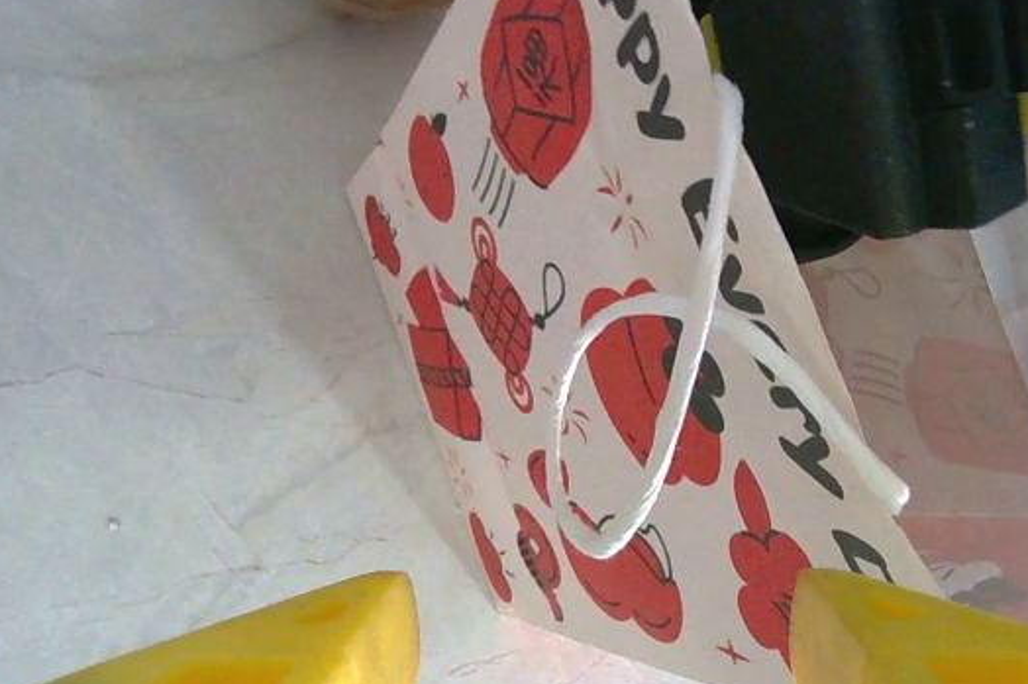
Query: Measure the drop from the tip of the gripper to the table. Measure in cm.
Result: 26.0
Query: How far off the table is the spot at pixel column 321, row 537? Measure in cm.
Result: 0.0
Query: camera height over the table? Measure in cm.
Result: 34.5
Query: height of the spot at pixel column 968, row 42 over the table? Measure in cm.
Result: 28.3
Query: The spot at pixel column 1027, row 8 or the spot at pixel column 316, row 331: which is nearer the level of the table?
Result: spot at pixel column 316, row 331
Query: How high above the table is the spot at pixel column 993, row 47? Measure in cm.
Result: 28.6
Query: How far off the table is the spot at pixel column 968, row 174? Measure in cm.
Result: 27.7
